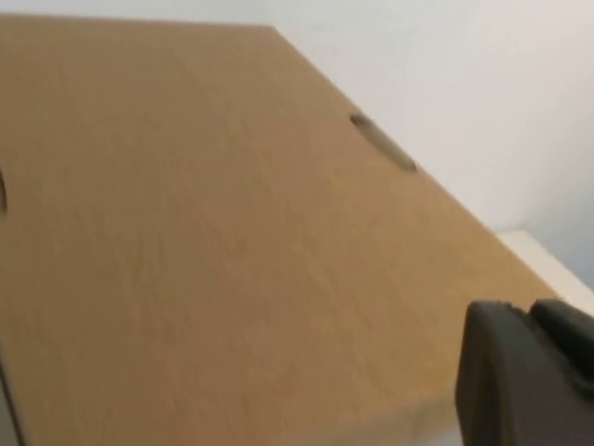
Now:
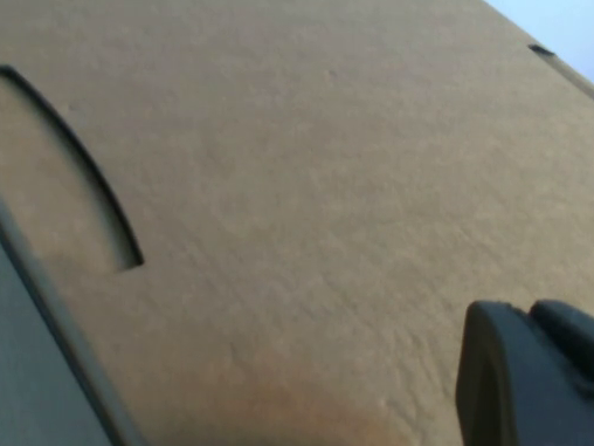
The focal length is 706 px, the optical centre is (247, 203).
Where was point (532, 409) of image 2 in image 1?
on the gripper
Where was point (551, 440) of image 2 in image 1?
on the gripper
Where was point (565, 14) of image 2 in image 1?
[501, 111]
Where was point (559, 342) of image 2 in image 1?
on the gripper
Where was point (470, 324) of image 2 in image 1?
on the gripper
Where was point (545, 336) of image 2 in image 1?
on the gripper
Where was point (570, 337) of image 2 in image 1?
on the gripper
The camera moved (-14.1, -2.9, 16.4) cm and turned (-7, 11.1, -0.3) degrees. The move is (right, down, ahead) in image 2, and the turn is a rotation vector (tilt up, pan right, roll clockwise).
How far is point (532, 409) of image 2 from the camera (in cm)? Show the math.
Same point in image 1: it moves with the camera, so can't triangulate
Depth ≈ 7.7 cm
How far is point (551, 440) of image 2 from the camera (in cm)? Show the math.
Same point in image 1: it moves with the camera, so can't triangulate
Depth ≈ 6.8 cm
